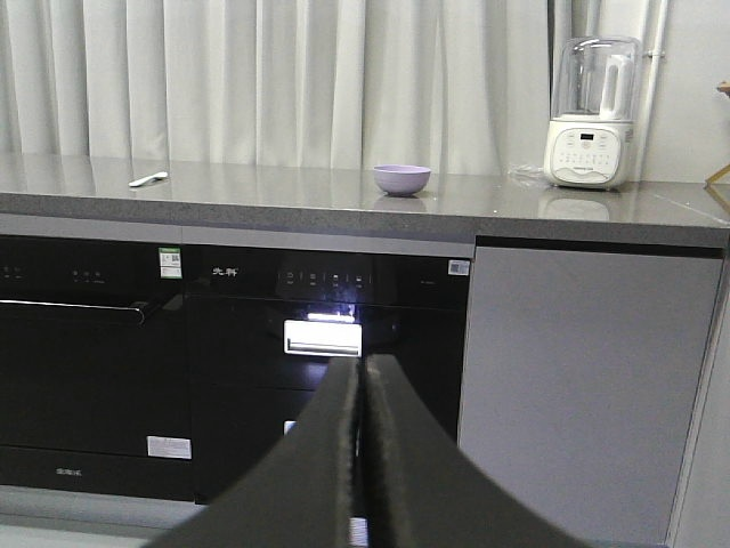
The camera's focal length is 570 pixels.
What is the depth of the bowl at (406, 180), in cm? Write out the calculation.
Physical size ≈ 11.1 cm
Endpoints: (375, 180), (427, 180)
Apparent size = 427 − 375 = 52 px
Distance = focal length × physical size / apparent size = 570 × 11.1 / 52 = 121.7 cm
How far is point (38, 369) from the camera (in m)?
1.26
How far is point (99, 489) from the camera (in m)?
1.35
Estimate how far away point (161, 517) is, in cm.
136.3
